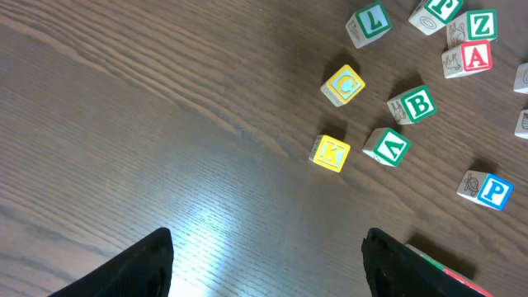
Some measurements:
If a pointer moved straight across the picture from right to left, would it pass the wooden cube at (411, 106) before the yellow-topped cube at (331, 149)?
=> yes
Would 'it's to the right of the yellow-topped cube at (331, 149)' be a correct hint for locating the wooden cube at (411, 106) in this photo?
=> yes
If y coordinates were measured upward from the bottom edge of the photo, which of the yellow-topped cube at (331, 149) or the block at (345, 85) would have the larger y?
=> the block
